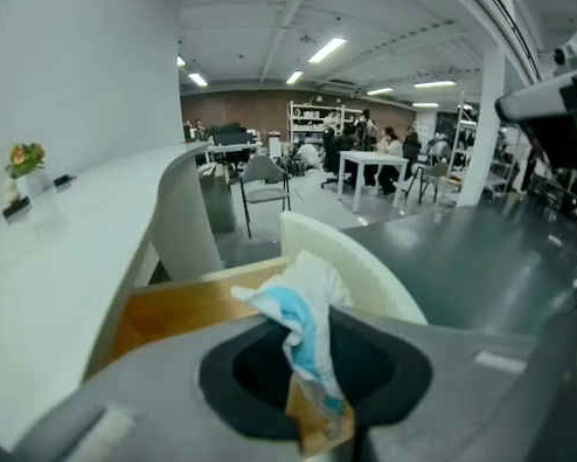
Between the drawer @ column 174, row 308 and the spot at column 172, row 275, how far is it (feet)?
I'd say 2.3 feet.
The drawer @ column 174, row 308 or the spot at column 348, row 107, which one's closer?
The nearer one is the drawer @ column 174, row 308.
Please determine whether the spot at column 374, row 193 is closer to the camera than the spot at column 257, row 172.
nope
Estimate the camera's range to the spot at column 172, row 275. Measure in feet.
Maybe 2.5 feet.
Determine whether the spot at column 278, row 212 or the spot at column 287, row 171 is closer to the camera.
The spot at column 278, row 212 is nearer.
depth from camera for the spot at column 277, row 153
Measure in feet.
Close to 18.3 feet.
